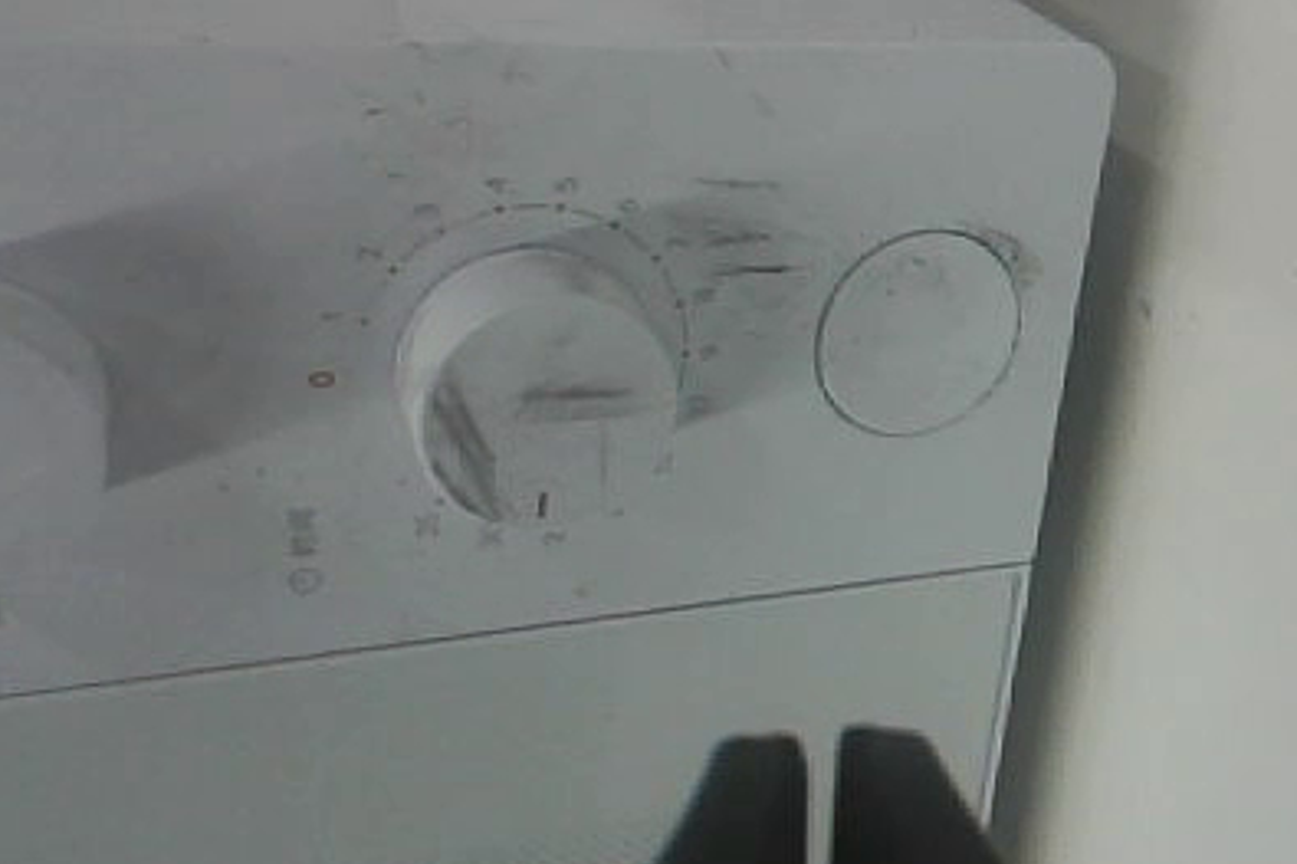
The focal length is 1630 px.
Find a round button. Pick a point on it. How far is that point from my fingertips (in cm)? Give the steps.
Where the fingertips would meet: pixel (810, 854), depth ≈ 12.0 cm
Round button: pixel (917, 333), depth ≈ 26.0 cm
Ahead = object depth - fingertip depth = 26.0 - 12.0 = 14.0 cm
Right of the fingertips ≈ 1.7 cm
Down from the fingertips ≈ -4.6 cm
Distance = √(ahead² + right² + down²) = √(14.0² + 1.7² + (-4.6)²) = 14.8 cm
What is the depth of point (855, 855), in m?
0.097
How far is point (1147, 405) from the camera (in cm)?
28.4
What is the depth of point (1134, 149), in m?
0.282
